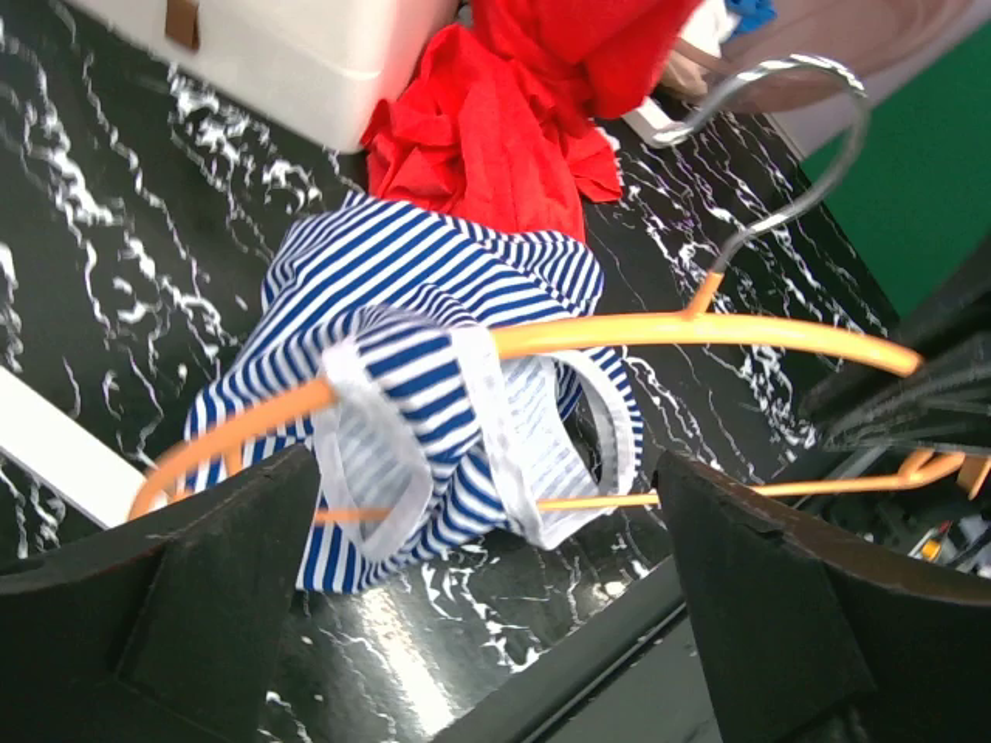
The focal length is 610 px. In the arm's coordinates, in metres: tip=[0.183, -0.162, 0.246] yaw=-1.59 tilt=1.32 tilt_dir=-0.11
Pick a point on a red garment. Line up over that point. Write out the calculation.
Red garment: at (490, 140)
Going straight down, the gripper lands at: (430, 506)
Offset right in the image: about 0.060 m
Offset up in the image: about 0.315 m
Image right, in the arm's axes = (cos(yaw), sin(yaw)) = (cos(-1.59), sin(-1.59)) = (-0.019, -1.000)
Image up, in the arm's axes = (-sin(yaw), cos(yaw)) = (1.000, -0.019)
Move = offset right * image right + offset up * image up = 0.060 * (-0.019, -1.000) + 0.315 * (1.000, -0.019) = (0.314, -0.066) m
New position = tip + move = (0.183, -0.162) + (0.314, -0.066) = (0.497, -0.228) m
Distance to move = sqrt(0.314^2 + (-0.066)^2) = 0.321 m
Lined up before the move (within 0.02 m)? 0.321 >= 0.02, so no
